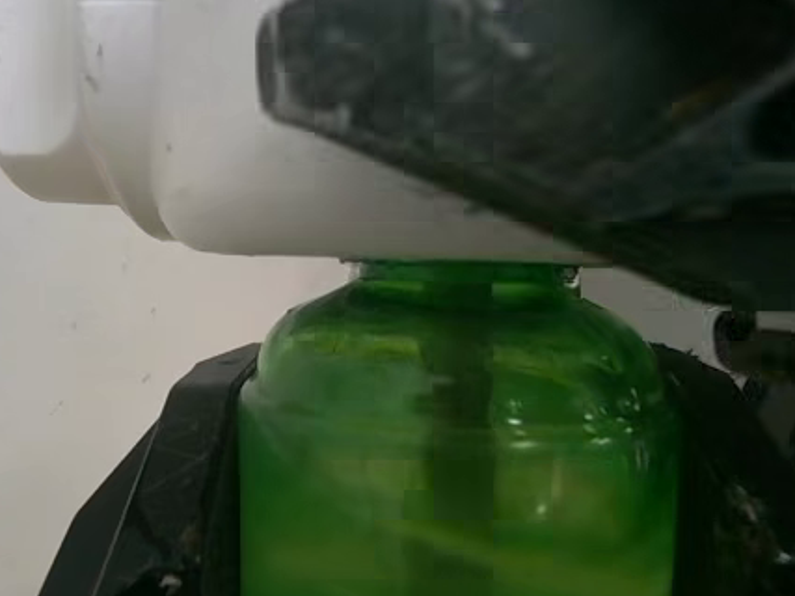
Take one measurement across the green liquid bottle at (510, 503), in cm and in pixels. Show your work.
Actual size ≈ 4.0 cm
Edges: (239, 503), (676, 503)
Size in pixels = 676 - 239 = 437 px
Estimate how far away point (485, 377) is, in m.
0.063
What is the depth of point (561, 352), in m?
0.066
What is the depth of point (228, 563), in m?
0.065
